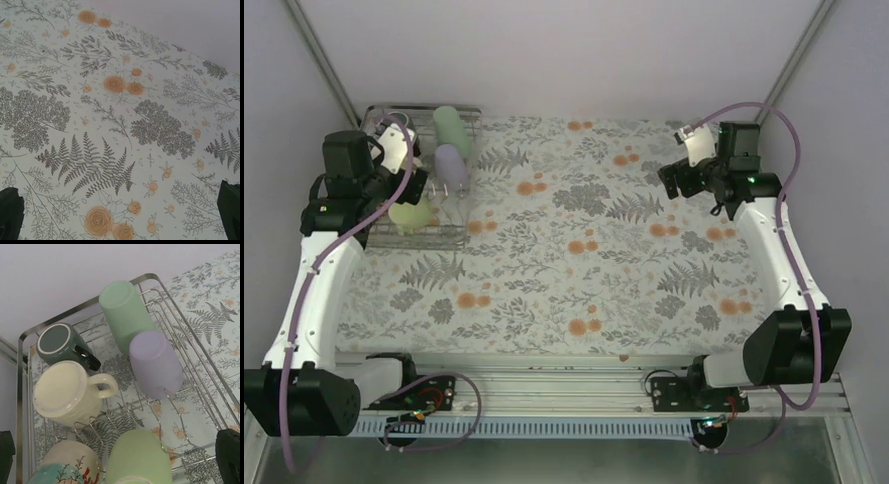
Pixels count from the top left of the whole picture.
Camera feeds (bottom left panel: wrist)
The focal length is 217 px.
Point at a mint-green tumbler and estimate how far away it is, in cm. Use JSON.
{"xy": [123, 309], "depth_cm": 33.7}
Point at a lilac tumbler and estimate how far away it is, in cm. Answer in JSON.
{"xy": [156, 364], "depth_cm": 29.8}
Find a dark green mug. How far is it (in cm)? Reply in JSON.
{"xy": [58, 341], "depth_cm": 40.0}
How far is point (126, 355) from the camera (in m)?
0.471
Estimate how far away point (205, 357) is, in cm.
40.5
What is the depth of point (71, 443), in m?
0.313
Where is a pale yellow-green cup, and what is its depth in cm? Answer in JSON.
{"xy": [138, 459], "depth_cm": 23.4}
